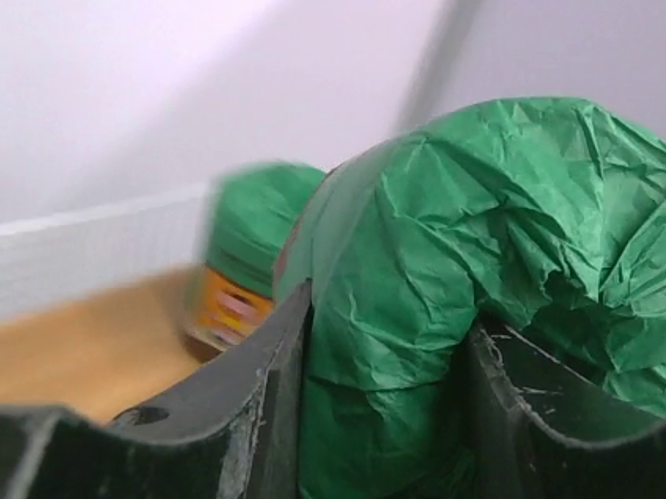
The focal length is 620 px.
From the camera's viewpoint, is the surface at <403, 240> closer in than the surface at <161, 46>?
=> yep
how far is it the surface at <403, 240> to the surface at <230, 410>
Answer in centimetres.
=> 4.7cm
Depth check: which is nearer the camera, the surface at <492, 269> or the surface at <230, 410>?
=> the surface at <230, 410>
What is the depth value of the surface at <177, 495> (centimetres)?
=> 5.1cm
How far into the scene is the surface at <646, 251>, counting from the camera (centimetres)?
=> 11.9cm
